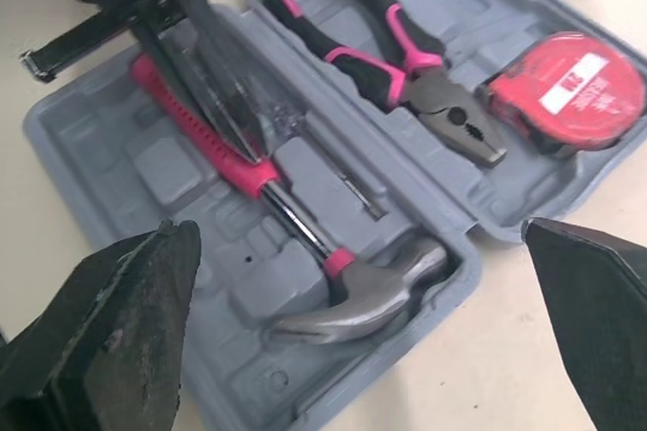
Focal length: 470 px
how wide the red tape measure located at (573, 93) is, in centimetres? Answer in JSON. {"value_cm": 5.6}
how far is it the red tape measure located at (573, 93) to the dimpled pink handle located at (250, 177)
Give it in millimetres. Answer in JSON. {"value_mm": 146}
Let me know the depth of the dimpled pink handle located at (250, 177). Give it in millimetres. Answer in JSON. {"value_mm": 205}
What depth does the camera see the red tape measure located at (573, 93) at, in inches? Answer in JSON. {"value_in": 8.1}
